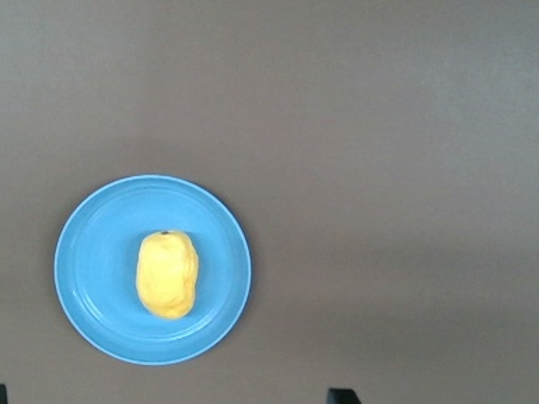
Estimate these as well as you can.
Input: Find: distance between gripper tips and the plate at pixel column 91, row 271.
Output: 41.3 centimetres
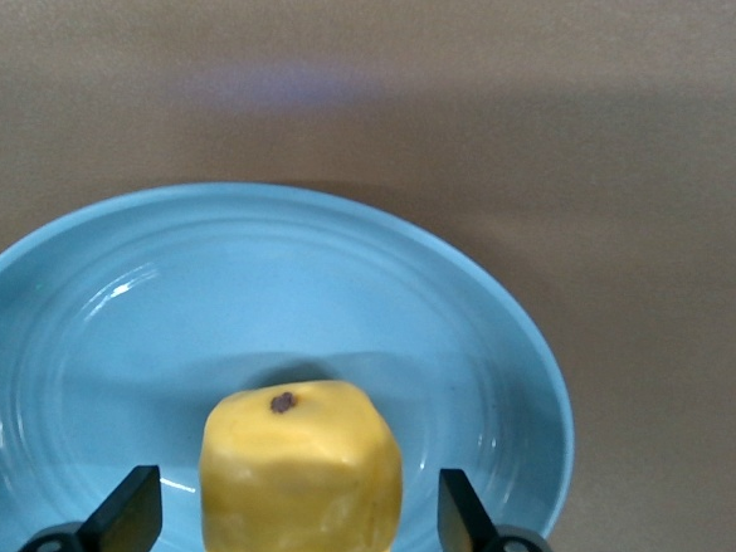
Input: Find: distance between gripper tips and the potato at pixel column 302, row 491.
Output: 4.5 centimetres
